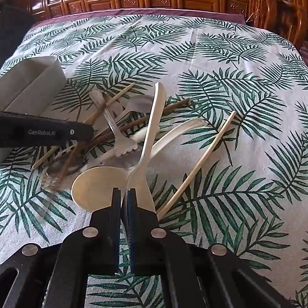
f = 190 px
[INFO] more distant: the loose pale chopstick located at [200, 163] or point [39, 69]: point [39, 69]
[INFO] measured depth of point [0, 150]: 20 centimeters
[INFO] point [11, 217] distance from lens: 17 centimeters
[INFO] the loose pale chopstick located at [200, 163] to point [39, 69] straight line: 34 centimeters
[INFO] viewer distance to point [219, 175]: 19 centimeters
